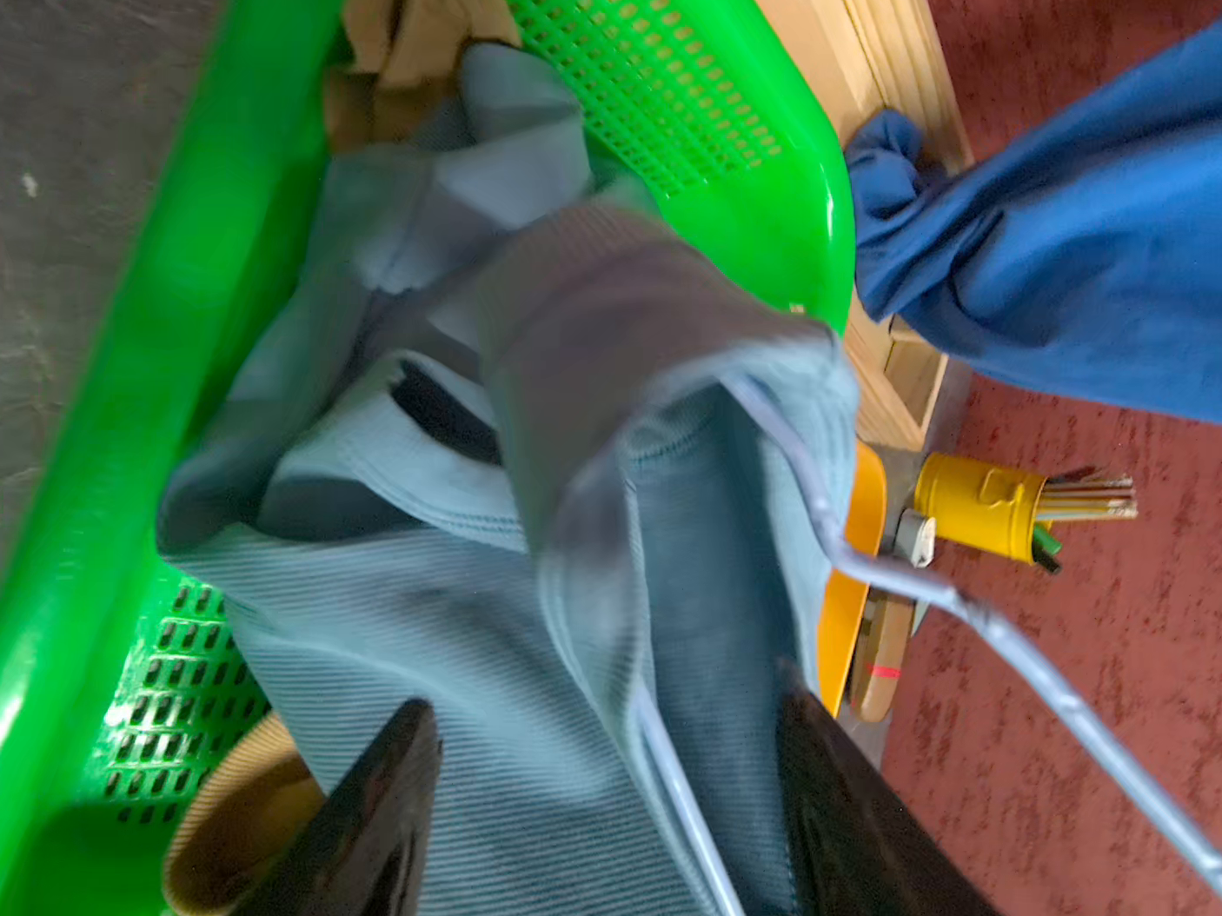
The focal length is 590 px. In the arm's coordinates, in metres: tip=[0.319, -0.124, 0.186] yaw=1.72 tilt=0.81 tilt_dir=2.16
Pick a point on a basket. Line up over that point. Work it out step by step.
Basket: at (108, 693)
Spot straight below the gripper: (427, 586)
Error right in the image ≈ -0.058 m
Error up in the image ≈ -0.052 m
Image right, in the arm's axes = (cos(yaw), sin(yaw)) = (cos(1.72), sin(1.72)) = (-0.149, 0.989)
Image up, in the arm's axes = (-sin(yaw), cos(yaw)) = (-0.989, -0.149)
Move = error right × image right + error up × image up = -0.058 × (-0.149, 0.989) + (-0.052) × (-0.989, -0.149) = (0.060, -0.050) m
Goal = tip + move = (0.319, -0.124) + (0.060, -0.050) = (0.379, -0.174) m
Distance to move = √(0.060² + (-0.050)²) = 0.078 m
Lined up before the move (within 0.02 m)? 0.078 ≥ 0.02, so no
